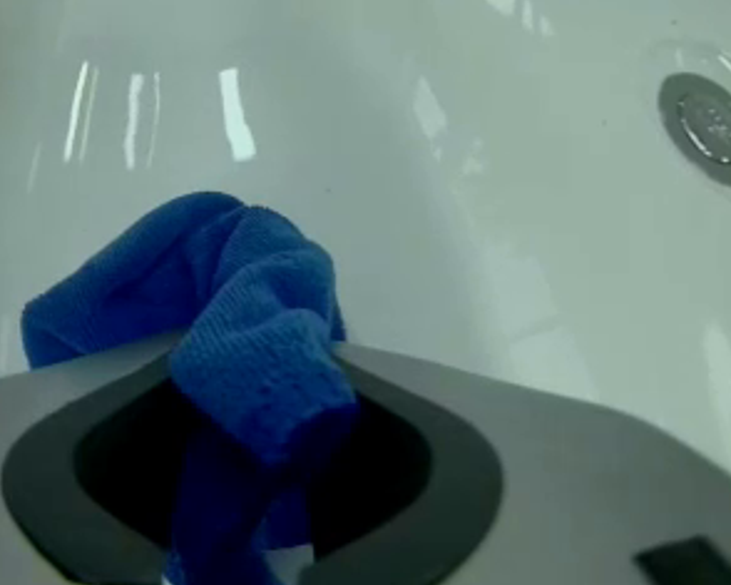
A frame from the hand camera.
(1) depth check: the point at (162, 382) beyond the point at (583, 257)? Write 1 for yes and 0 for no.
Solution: 0
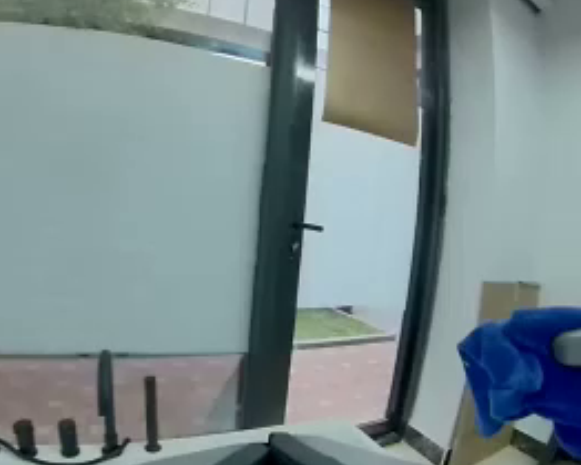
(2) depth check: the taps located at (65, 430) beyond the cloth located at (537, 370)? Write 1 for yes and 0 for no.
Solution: 1
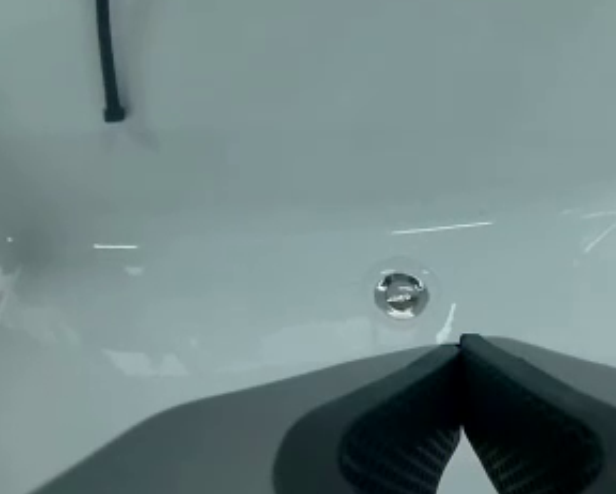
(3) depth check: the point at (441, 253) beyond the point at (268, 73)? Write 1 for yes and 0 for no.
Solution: 1
